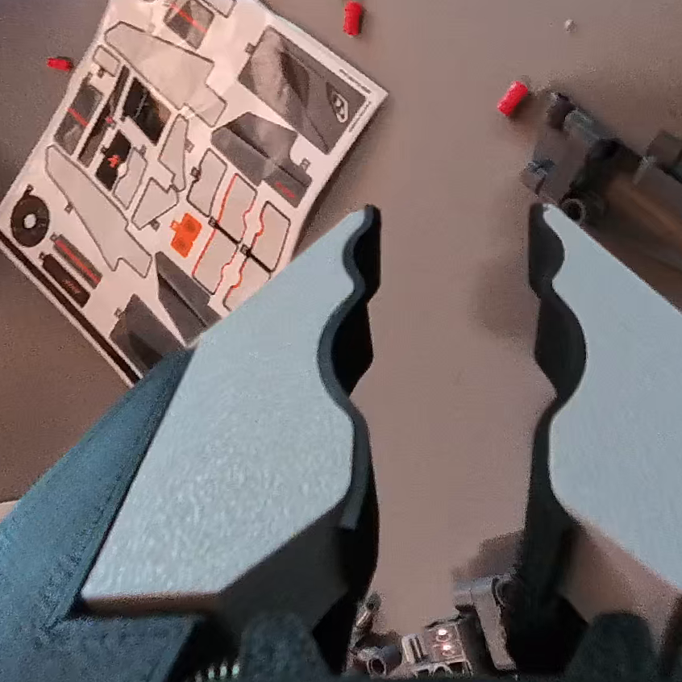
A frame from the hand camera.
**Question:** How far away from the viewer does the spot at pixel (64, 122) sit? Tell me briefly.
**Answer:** About 30.8 cm.

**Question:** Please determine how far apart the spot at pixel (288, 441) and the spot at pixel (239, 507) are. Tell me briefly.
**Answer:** About 1.0 cm, straight-line.

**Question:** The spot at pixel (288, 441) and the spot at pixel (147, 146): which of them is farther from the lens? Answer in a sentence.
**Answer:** The spot at pixel (147, 146) is deeper.

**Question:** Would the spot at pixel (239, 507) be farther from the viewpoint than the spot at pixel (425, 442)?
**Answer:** nope

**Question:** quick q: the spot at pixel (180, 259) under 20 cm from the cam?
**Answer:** nope

